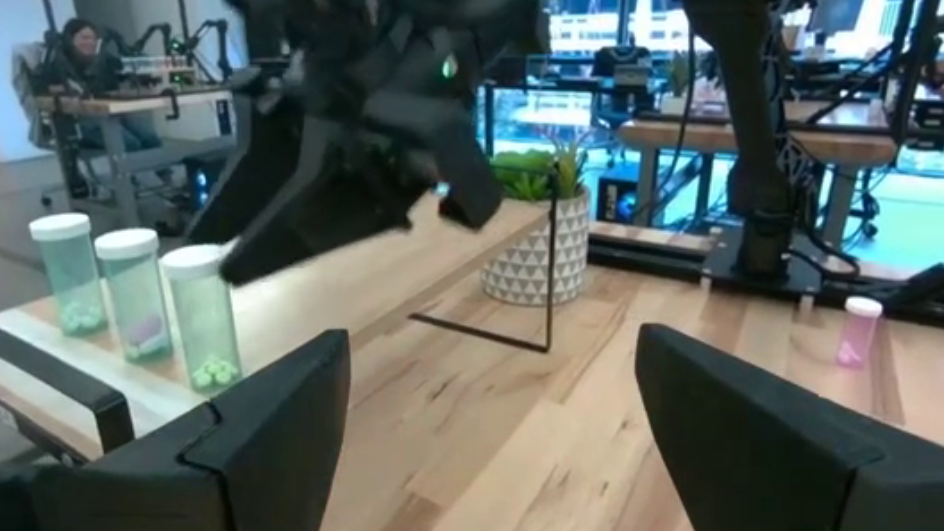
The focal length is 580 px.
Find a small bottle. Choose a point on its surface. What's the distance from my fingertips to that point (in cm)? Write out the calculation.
Where the fingertips would meet: at (492, 353), depth ≈ 11.0 cm
Small bottle: at (124, 247), depth ≈ 26.7 cm
Forward = object depth − fingertip depth = 26.7 − 11.0 = 15.7 cm
Right of the fingertips ≈ -15.6 cm
Down from the fingertips ≈ -2.1 cm
Distance = √(forward² + right² + down²) = √(15.7² + (-15.6)² + (-2.1)²) = 22.2 cm
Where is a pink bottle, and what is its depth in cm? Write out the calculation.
Location: (864, 308)
Opposite edges: (854, 366), (865, 299)
Size in the image = √((865 − 854)² + (366 − 299)²) = 68 px
Physical size ≈ 6.4 cm
Distance from the camera = focal length × physical size / size in the image = 580 × 6.4 / 68 = 54.6 cm
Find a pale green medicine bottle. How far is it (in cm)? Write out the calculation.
Location: (201, 292)
Opposite edges: (175, 323), (232, 314)
Size in the image = √((232 − 175)² + (323 − 314)²) = 58 px
Physical size ≈ 2.4 cm
Distance from the camera = focal length × physical size / size in the image = 580 × 2.4 / 58 = 24.0 cm
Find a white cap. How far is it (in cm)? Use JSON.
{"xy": [68, 226], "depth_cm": 29.6}
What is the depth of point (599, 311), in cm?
65.8
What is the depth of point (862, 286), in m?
0.650
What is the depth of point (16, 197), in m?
3.971
